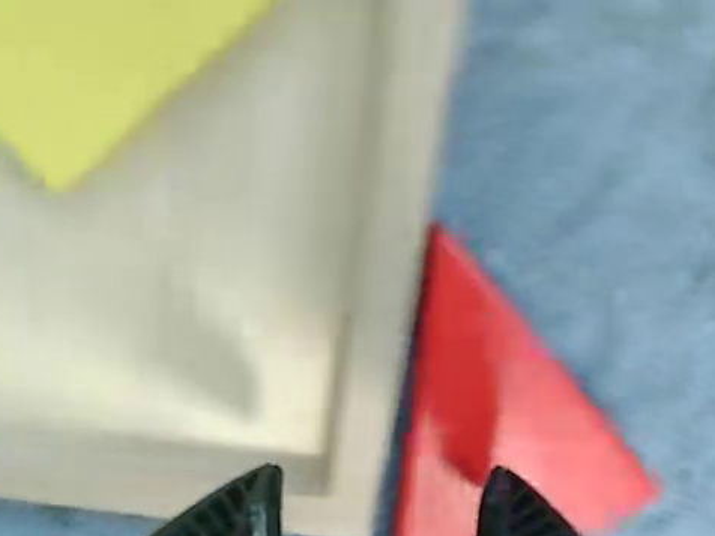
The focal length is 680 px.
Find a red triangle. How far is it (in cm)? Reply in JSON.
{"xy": [497, 401], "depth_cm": 12.7}
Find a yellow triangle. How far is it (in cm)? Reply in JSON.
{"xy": [63, 75], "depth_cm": 10.2}
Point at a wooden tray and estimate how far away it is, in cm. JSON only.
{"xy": [159, 329], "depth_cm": 12.8}
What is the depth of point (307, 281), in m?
0.123
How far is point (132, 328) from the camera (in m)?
0.128
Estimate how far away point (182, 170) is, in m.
0.116
